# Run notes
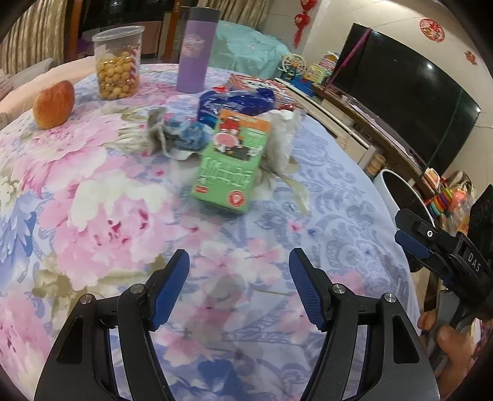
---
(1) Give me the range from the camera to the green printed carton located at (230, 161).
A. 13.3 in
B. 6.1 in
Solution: B. 6.1 in
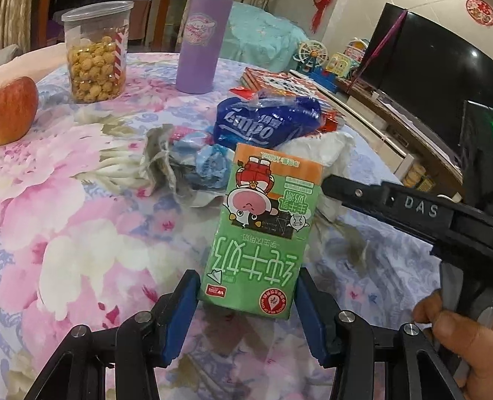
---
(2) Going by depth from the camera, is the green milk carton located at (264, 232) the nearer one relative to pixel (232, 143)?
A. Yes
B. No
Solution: A. Yes
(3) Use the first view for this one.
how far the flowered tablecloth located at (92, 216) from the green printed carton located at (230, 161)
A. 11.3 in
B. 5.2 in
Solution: B. 5.2 in
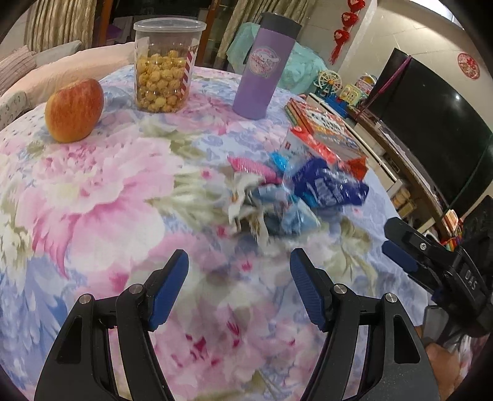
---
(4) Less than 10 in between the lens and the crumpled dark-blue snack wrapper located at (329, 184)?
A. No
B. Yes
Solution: B. Yes
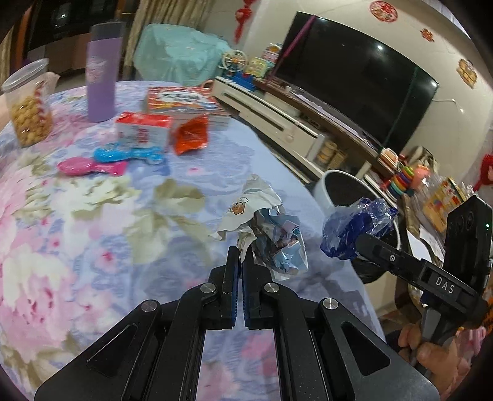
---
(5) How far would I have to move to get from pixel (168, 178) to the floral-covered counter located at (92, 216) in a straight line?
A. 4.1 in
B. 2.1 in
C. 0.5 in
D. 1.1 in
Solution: A. 4.1 in
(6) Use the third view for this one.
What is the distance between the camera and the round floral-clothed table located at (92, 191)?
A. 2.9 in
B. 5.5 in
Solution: B. 5.5 in
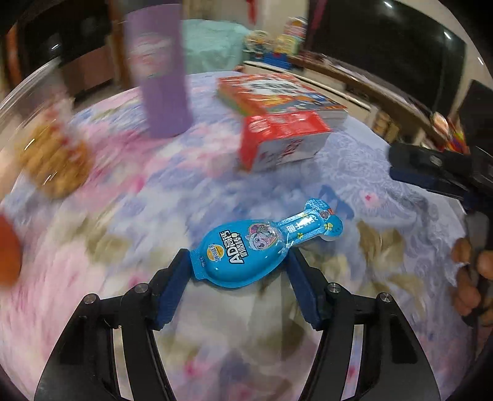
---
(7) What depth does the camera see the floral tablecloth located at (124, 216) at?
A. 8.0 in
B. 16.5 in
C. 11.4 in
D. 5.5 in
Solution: D. 5.5 in
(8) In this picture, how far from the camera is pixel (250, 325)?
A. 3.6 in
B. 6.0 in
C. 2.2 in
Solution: A. 3.6 in
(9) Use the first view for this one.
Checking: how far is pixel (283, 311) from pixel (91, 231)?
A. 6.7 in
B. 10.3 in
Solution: A. 6.7 in
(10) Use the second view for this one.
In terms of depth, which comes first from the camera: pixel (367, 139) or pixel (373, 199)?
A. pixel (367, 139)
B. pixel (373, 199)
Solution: B. pixel (373, 199)
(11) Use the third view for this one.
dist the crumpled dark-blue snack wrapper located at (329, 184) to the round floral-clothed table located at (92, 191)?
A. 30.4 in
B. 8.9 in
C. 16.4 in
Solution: B. 8.9 in
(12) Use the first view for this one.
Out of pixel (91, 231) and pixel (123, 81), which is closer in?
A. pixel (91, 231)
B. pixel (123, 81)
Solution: A. pixel (91, 231)
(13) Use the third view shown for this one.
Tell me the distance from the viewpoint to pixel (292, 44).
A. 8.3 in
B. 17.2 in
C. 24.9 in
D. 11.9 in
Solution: A. 8.3 in
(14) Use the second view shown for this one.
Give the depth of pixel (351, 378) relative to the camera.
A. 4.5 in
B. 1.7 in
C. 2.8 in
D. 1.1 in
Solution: B. 1.7 in
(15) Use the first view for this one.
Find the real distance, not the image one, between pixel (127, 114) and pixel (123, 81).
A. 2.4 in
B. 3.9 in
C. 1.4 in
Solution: B. 3.9 in
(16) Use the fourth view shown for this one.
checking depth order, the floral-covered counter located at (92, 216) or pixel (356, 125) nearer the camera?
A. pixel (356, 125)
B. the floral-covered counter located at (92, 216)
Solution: B. the floral-covered counter located at (92, 216)
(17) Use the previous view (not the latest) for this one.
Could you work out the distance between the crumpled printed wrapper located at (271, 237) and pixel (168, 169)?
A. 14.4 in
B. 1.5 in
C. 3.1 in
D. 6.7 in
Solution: D. 6.7 in
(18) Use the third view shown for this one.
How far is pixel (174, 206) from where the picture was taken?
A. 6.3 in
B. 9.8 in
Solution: A. 6.3 in
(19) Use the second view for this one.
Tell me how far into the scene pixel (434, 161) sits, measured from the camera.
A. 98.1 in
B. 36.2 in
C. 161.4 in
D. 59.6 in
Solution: B. 36.2 in
